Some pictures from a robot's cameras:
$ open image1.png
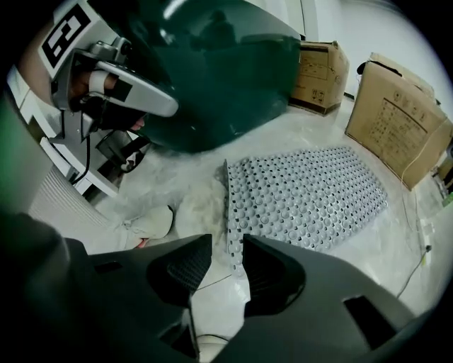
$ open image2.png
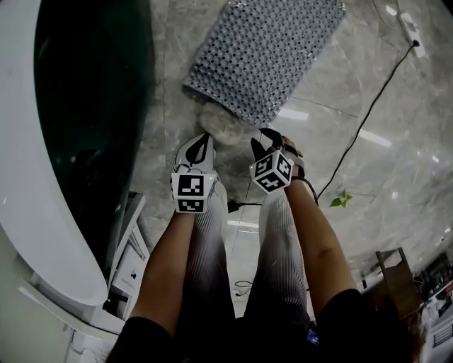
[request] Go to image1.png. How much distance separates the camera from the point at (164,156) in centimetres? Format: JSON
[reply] {"value_cm": 55.0}
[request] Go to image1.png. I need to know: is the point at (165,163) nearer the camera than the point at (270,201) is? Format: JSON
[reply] {"value": false}
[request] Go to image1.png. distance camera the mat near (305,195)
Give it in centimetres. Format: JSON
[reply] {"value_cm": 26.6}
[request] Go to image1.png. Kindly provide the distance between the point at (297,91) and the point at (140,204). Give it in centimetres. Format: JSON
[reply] {"value_cm": 121.5}
